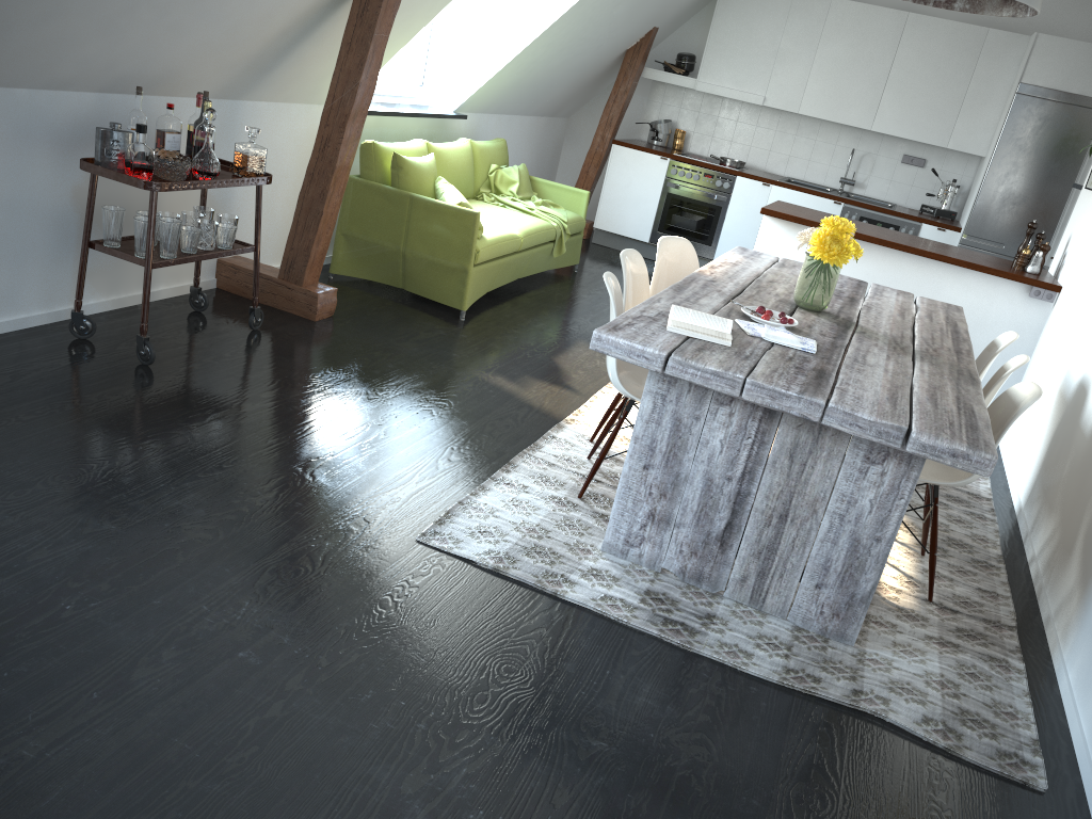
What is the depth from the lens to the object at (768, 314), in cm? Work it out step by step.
Opposite edges: (752, 311), (795, 324)
Actual size across the view ≈ 16.0 cm
Size in the image = sqrt((795 - 752)^2 + (324 - 311)^2) = 45 px
Focal length ≈ 950 px
Depth = focal length * actual size / size in the image = 950 * 16.0 / 45 = 337.8 cm
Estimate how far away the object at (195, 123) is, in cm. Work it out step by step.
Opposite edges: (205, 91), (188, 156)
Actual size across the view ≈ 29.4 cm
Size in the image = sqrt((205 - 188)^2 + (156 - 91)^2) = 67 px
Depth = focal length * actual size / size in the image = 950 * 29.4 / 67 = 416.9 cm
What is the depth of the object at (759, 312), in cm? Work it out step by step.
Opposite edges: (734, 302), (784, 313)
Actual size across the view ≈ 18.0 cm
Size in the image = sqrt((784 - 734)^2 + (313 - 302)^2) = 51 px
Depth = focal length * actual size / size in the image = 950 * 18.0 / 51 = 335.3 cm
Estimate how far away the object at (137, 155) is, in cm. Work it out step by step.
Opposite edges: (141, 123), (138, 178)
Actual size across the view ≈ 20.9 cm
Size in the image = sqrt((141 - 138)^2 + (178 - 123)^2) = 55 px
Depth = focal length * actual size / size in the image = 950 * 20.9 / 55 = 361.0 cm
